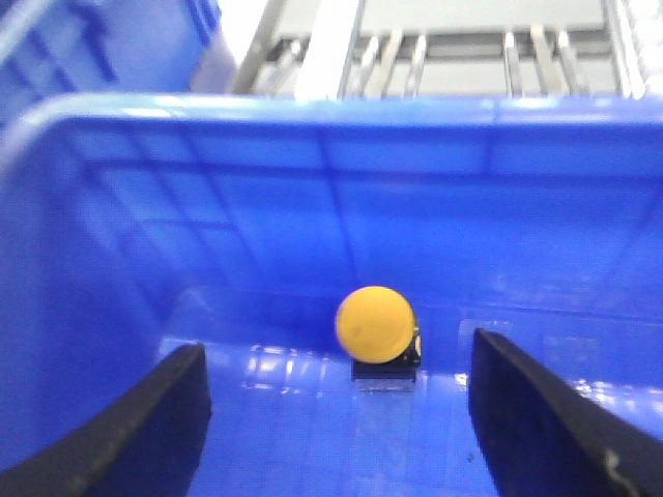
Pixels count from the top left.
The lateral move that lines the hand up with the yellow button at (376, 321) is 2 cm to the right.
To be level with the yellow button at (376, 321), the gripper must still advance 12 cm.
